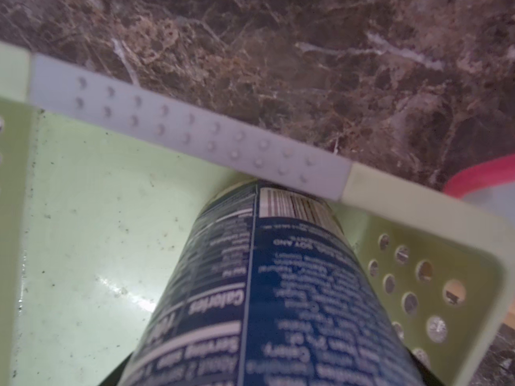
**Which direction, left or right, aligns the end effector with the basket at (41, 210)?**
From what I can see, left.

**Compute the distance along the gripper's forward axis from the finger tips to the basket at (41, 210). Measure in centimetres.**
About 6.8 centimetres along the axis.

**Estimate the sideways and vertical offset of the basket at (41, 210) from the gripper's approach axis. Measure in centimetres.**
Shift 12.3 centimetres left and 2.4 centimetres up.

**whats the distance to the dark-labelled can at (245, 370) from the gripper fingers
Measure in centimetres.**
5.4 centimetres from the fingertips.

